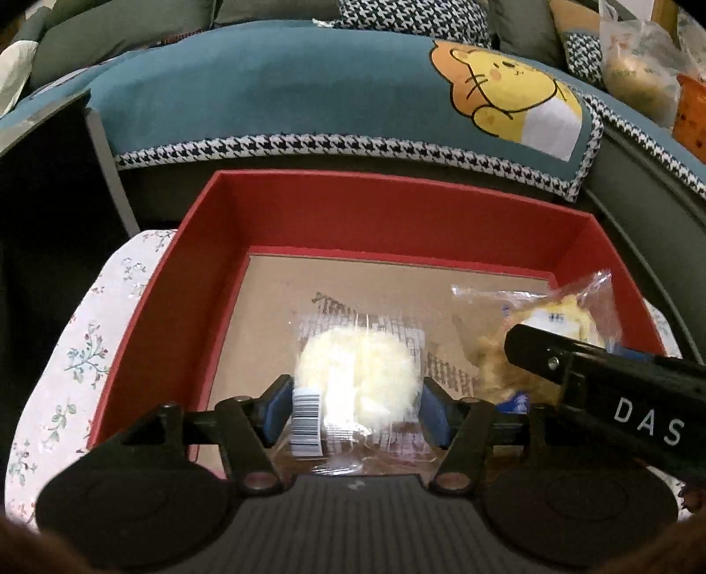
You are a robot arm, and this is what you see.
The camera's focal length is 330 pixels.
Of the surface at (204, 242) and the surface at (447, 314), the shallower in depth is the surface at (204, 242).
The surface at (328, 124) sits 13.4 inches from the camera.
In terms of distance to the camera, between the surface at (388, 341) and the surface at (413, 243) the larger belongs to the surface at (413, 243).
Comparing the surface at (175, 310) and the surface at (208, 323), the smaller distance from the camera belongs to the surface at (175, 310).
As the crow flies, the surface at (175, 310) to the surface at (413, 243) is 6.6 inches.
